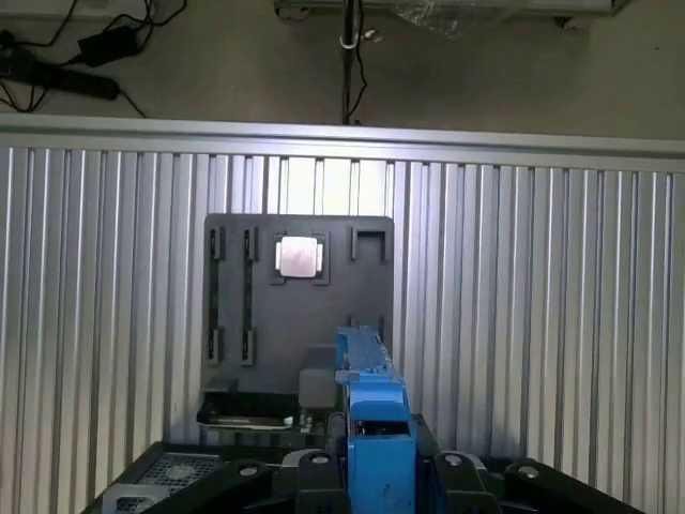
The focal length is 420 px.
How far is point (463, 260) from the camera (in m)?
0.469
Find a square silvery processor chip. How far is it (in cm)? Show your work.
Position in the image: (298, 257)
Opposite edges: (276, 257), (320, 257)
Span in the image = 320 − 276 = 44 px
True span ≈ 4.6 cm
Depth = focal length × true span ÷ span in the image = 420 × 4.6 ÷ 44 = 43.9 cm
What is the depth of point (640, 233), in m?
0.476
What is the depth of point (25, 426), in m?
0.456
